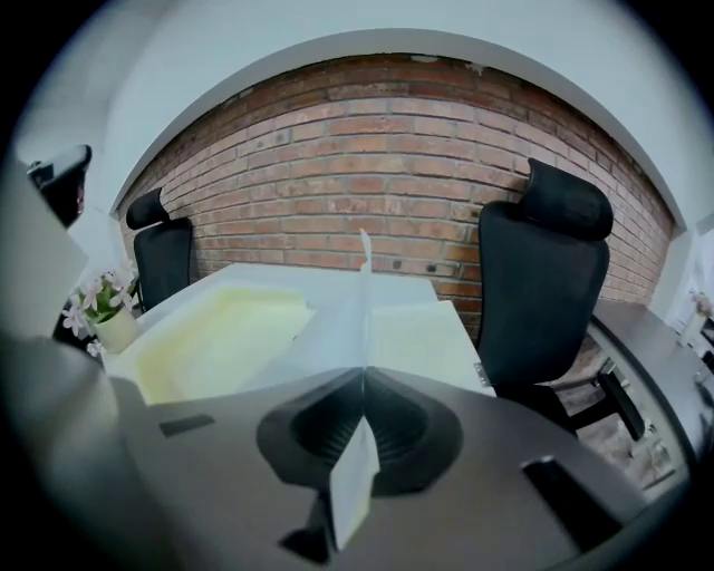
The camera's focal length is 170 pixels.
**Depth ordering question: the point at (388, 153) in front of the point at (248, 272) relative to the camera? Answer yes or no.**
yes

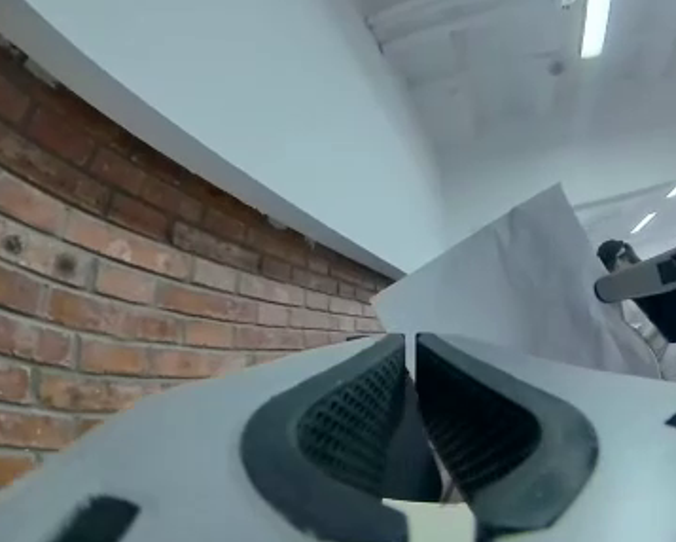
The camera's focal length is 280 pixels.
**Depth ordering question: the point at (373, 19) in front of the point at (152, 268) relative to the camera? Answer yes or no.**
no

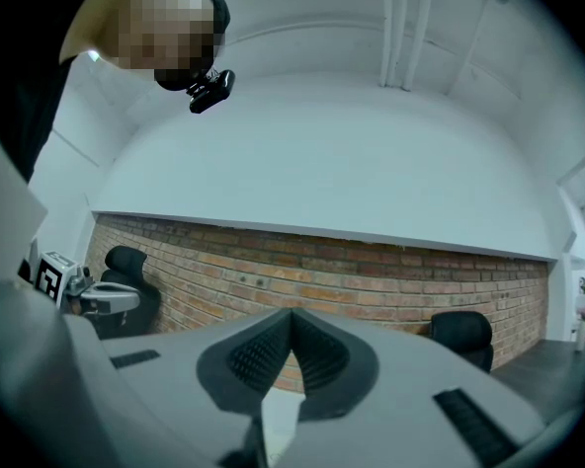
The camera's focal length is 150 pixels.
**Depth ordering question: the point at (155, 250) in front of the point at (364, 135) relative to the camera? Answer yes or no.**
no

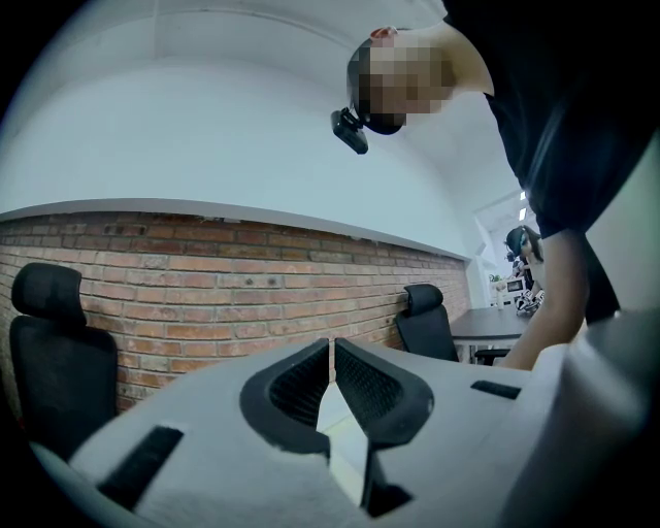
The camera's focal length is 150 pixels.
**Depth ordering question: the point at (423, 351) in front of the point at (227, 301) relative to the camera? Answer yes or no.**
no

